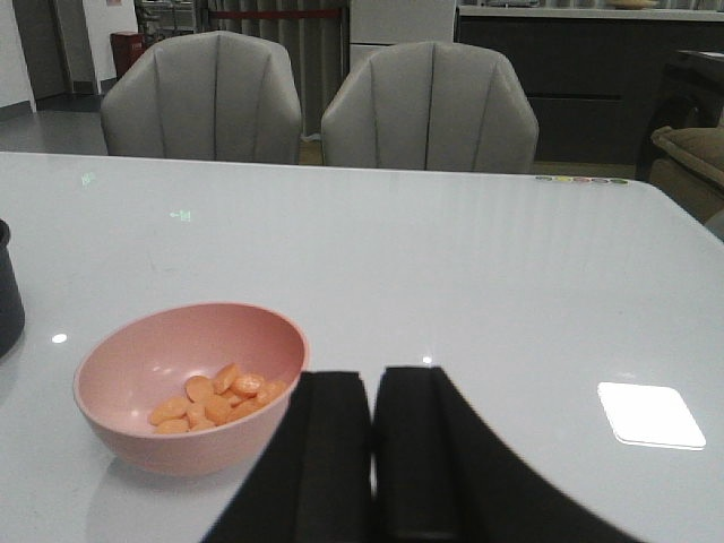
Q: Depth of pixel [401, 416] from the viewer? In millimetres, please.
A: 101
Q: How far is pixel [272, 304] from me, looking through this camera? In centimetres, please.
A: 50.9
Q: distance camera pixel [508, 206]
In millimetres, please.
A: 750
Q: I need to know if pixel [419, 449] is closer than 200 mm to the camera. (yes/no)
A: Yes.
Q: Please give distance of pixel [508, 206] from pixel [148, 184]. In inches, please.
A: 20.2
